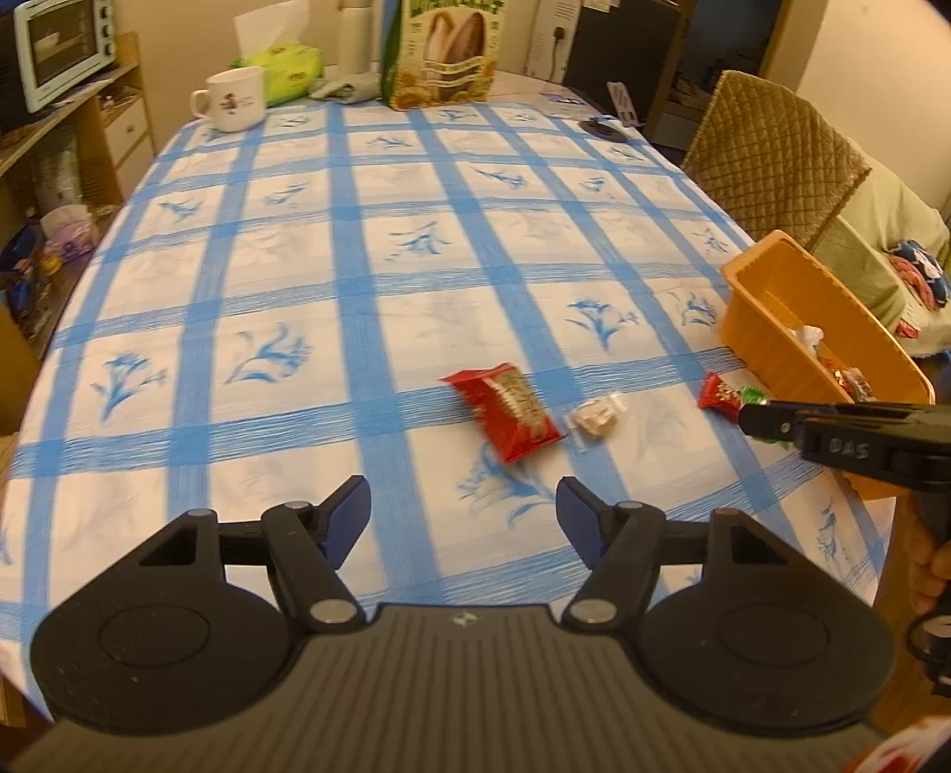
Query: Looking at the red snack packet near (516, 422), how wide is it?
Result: 3.4 centimeters
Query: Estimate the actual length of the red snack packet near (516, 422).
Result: 5.5 centimeters
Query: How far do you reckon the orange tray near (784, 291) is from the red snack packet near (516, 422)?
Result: 39.0 centimeters
